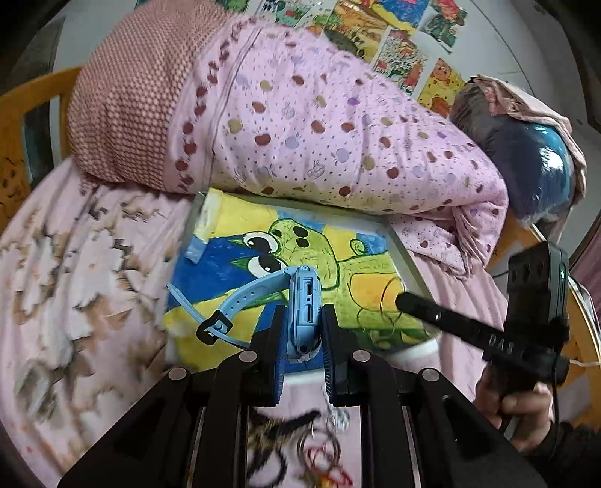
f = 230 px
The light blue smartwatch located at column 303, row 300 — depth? About 12.0 cm.
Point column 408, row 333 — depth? About 29.3 cm.
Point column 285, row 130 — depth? About 26.8 cm.
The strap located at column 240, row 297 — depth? About 13.9 cm.
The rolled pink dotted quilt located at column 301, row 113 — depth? About 27.2 cm.
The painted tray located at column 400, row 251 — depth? About 39.8 cm.
